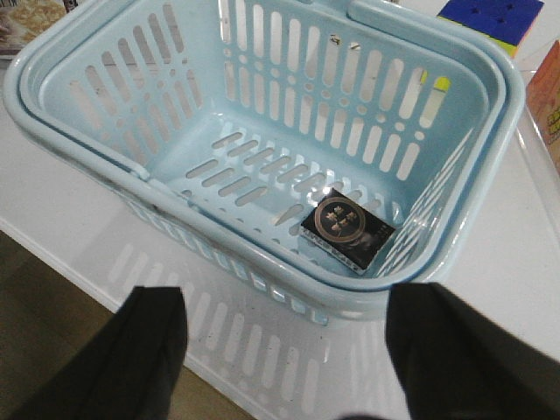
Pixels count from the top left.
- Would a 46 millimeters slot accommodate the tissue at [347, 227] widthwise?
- No
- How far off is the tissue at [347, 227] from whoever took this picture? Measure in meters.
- Maybe 0.40 meters.
